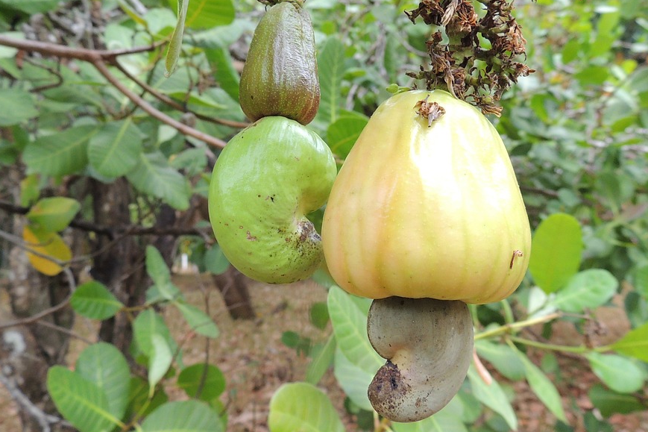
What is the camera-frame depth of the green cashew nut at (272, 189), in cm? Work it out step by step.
Edge pixels: (272, 116), (272, 284)
Physical size parallel to the image plane ≈ 4.9 cm
Size in pixels = 284 - 116 = 168 px
Focal length ≈ 520 px
Distance from the camera = focal length * physical size / size in pixels = 520 * 4.9 / 168 = 15.2 cm
